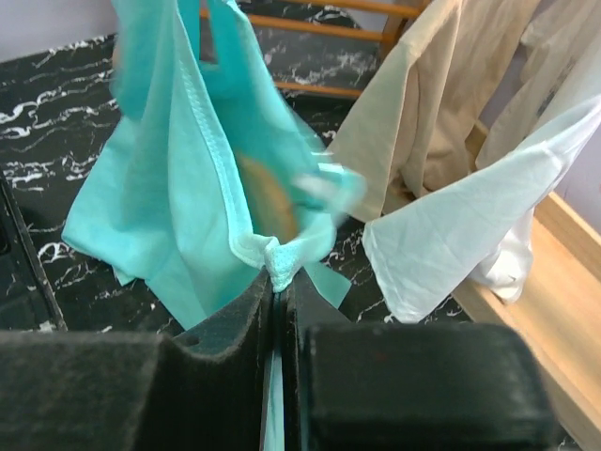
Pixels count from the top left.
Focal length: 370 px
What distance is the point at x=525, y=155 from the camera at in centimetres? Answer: 20.4 centimeters
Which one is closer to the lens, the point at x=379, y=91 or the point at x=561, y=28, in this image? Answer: the point at x=379, y=91
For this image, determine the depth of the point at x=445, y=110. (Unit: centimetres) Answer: 53.5 centimeters
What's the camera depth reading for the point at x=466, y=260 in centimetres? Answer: 27.5 centimeters
